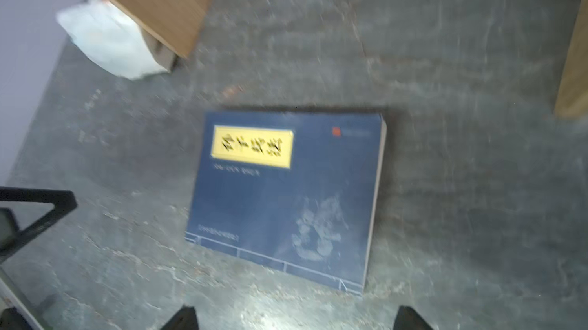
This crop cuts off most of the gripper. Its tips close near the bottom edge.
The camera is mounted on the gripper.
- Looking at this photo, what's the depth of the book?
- 9.3 inches, roughly.
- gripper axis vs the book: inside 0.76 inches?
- Nope
